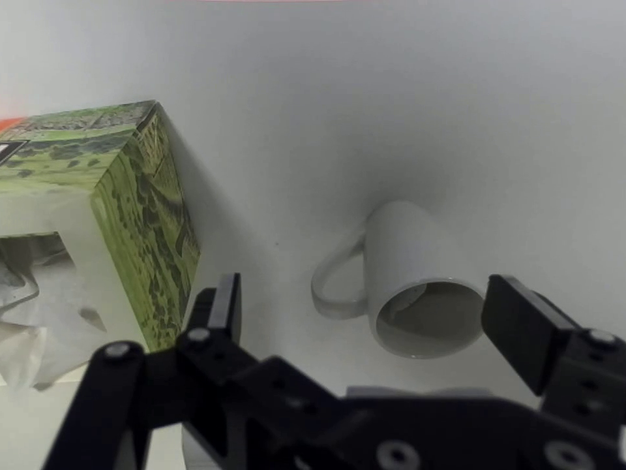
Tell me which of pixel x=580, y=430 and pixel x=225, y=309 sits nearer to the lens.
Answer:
Pixel x=580, y=430
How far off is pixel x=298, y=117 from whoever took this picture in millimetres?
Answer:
Around 314 mm
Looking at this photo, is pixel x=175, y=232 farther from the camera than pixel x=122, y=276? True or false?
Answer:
True
